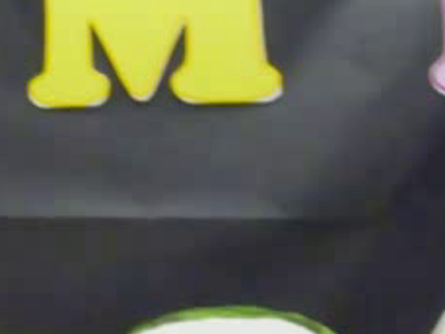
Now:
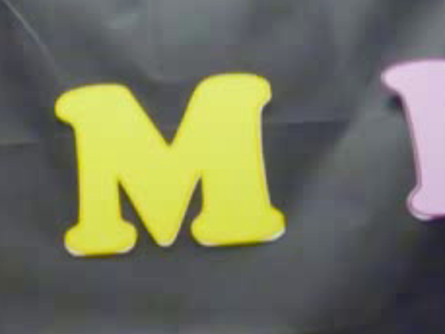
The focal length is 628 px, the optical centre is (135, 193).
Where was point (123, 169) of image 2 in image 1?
[97, 12]
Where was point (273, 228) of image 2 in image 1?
[267, 88]
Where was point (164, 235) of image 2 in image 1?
[140, 89]
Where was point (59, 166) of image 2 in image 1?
[26, 7]
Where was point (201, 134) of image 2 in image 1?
out of view
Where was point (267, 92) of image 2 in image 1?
out of view
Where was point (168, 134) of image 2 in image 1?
out of view
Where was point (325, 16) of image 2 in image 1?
out of view
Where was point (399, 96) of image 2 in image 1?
out of view
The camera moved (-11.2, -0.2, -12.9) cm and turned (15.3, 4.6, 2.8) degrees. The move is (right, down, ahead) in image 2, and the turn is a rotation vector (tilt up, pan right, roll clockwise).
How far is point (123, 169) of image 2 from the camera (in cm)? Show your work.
Same point in image 1: (97, 12)
Lens distortion: too large to triangulate
Estimated depth ≈ 101.6 cm
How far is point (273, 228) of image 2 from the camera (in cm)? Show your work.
Same point in image 1: (267, 88)
Lens distortion: too large to triangulate
Estimated depth ≈ 98.5 cm
